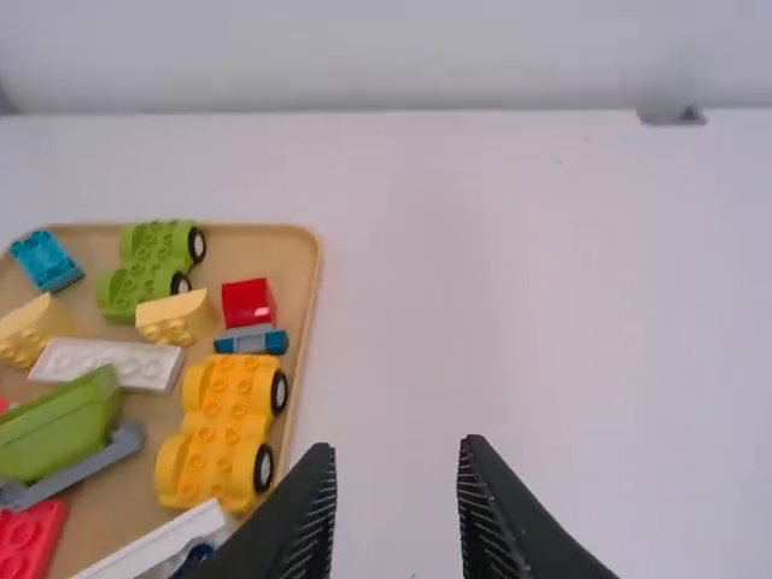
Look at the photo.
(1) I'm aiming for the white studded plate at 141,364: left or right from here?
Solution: It's left for the white studded plate.
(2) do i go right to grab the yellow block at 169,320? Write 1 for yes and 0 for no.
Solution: 0
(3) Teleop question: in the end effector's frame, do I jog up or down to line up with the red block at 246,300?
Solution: In gripper coordinates, pointing straight at the red block at 246,300 requires the gripper to move down.
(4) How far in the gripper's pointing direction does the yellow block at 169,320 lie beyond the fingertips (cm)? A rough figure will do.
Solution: That'd be 21 cm.
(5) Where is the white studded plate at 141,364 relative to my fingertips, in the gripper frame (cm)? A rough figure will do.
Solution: Move 17 cm left, 11 cm down and 19 cm forward.
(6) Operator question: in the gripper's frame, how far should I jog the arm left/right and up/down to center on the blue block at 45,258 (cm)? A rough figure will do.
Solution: To center the blue block at 45,258 on the tool axis, the gripper moves 28 cm left and 7 cm down.
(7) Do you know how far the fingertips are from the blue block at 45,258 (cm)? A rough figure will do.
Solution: It measures 40 cm.
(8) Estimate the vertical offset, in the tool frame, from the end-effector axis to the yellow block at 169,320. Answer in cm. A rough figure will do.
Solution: For the arm to point straight at the yellow block at 169,320, its up/down shift in the gripper's own frame is 8 cm down.
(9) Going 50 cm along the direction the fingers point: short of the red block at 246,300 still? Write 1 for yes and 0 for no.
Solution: 0
